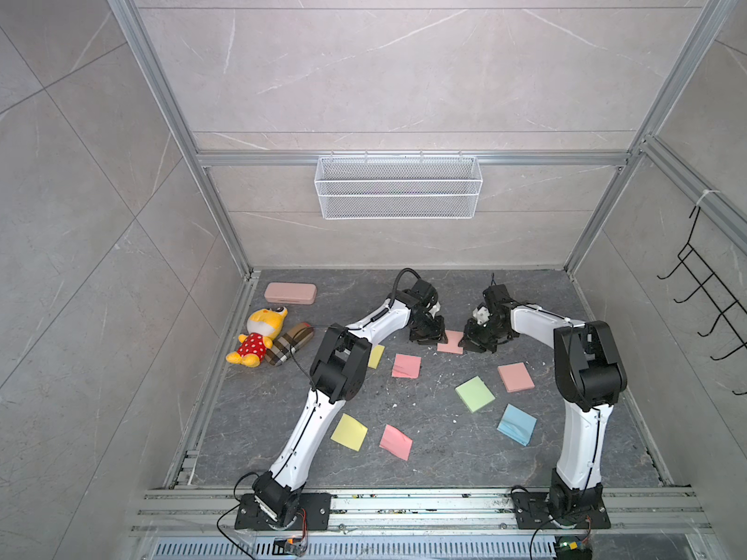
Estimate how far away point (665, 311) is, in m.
0.86
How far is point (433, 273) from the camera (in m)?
1.23
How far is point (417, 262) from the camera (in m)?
1.26
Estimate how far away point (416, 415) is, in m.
0.90
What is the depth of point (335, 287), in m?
1.18
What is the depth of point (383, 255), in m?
1.23
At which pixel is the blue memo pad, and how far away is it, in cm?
(519, 425), 86.7 cm
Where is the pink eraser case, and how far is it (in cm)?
(302, 293), 112.6 cm
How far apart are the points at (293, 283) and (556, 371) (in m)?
0.89
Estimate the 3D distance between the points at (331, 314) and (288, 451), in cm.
51.5
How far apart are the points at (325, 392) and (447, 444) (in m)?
0.38
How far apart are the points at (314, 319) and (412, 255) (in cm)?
41.1
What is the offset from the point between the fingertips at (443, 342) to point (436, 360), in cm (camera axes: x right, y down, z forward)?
-2.2, 5.0, -1.9
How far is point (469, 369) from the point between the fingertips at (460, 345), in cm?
7.8
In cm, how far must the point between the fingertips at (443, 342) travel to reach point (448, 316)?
10.6
